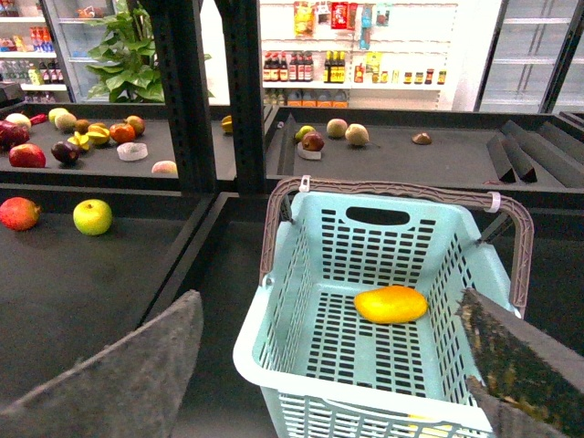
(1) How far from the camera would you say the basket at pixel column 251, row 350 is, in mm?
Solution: Somewhere near 357 millimeters.
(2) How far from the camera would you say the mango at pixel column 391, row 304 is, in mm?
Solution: Somewhere near 602 millimeters.
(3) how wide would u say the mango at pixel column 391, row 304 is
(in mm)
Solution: Around 63 millimeters across.
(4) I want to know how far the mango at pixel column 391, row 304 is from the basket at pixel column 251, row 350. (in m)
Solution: roughly 0.320 meters
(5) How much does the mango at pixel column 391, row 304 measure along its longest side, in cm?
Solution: Roughly 12.1 centimeters at its longest.
